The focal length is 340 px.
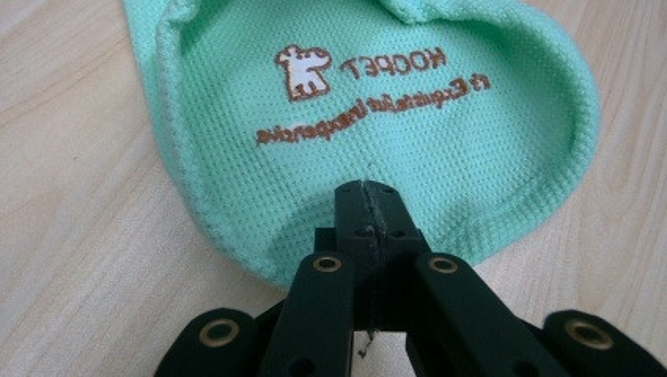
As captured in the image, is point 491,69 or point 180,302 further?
point 491,69

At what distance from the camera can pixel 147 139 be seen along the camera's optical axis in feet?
0.370

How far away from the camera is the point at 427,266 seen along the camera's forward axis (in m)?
0.069

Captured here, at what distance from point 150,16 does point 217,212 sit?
0.088 m

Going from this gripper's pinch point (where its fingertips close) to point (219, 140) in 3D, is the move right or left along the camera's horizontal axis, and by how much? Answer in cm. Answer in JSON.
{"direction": "left", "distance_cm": 4.3}

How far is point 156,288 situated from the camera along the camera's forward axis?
99 millimetres

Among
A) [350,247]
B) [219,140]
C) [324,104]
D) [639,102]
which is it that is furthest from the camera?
[639,102]

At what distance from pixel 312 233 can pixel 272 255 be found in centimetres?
1.2

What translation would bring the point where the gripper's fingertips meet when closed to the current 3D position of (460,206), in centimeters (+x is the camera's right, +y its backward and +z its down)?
(3.3, -0.4, 0.0)

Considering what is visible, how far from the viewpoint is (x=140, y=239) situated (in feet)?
0.337

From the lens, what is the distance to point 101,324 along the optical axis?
0.310 feet

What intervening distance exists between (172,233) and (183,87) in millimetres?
45

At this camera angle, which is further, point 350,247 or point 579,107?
point 579,107

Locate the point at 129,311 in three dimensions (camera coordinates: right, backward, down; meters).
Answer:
(-0.058, -0.096, 0.035)

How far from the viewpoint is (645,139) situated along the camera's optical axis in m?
0.144

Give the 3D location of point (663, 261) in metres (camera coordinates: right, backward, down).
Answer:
(0.123, -0.126, 0.027)

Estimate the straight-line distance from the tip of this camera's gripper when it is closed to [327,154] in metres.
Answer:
0.023

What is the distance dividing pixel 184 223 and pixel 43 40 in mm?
85

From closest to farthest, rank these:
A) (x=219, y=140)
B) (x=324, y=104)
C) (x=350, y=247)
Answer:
(x=350, y=247) < (x=219, y=140) < (x=324, y=104)

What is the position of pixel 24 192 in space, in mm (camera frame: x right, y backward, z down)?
(-93, -102, 1)

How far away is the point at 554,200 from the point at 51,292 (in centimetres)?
16.4

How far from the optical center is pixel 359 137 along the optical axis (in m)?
0.103

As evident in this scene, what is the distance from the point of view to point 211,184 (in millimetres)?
94

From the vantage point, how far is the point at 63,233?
100 mm

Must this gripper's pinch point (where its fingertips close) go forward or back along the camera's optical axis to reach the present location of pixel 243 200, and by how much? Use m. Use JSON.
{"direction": "back", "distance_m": 0.019}

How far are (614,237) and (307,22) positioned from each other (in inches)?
5.47

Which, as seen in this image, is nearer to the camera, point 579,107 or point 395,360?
point 395,360
